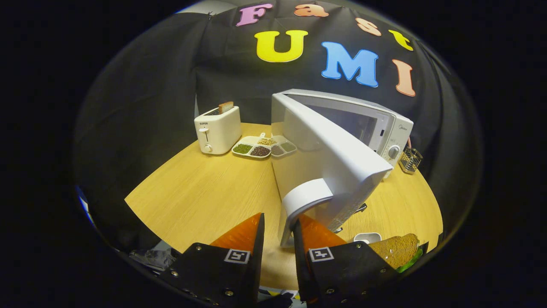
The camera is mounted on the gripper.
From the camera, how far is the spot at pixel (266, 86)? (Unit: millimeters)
Its depth is about 720 millimeters.
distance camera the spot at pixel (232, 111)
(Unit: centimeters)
The depth is 52.7 centimeters.
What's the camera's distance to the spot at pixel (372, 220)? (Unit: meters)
Estimated at 0.255 meters.
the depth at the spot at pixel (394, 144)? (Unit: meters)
The camera is 0.297 meters from the spot at pixel (394, 144).
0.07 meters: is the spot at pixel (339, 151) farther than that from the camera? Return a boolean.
True
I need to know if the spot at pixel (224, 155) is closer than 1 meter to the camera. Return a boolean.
True
